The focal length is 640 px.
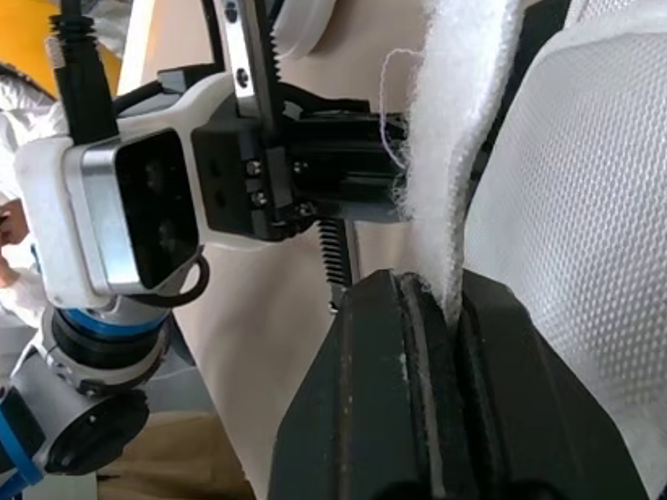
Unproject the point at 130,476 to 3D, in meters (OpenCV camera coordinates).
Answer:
(-0.258, 0.289, 0.838)

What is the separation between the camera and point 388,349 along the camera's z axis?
2.67 inches

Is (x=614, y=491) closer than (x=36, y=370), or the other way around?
(x=614, y=491)

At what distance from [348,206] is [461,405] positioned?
141 millimetres

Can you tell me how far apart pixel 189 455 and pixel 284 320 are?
615 mm

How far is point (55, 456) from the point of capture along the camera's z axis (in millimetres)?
357

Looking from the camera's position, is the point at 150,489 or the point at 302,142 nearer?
the point at 302,142

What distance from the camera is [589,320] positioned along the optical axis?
4.69 inches

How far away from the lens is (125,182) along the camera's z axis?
0.171 metres

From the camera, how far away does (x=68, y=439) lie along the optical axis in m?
0.355

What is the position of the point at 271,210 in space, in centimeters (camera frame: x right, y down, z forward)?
(-2.0, -1.3, 20.4)

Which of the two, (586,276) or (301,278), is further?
(301,278)

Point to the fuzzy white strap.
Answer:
[471,26]

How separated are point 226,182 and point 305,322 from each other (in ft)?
0.438

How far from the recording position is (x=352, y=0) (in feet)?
1.013

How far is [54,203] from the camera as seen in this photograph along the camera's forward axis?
0.173 m

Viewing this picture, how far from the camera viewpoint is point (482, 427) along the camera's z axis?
6.1 cm
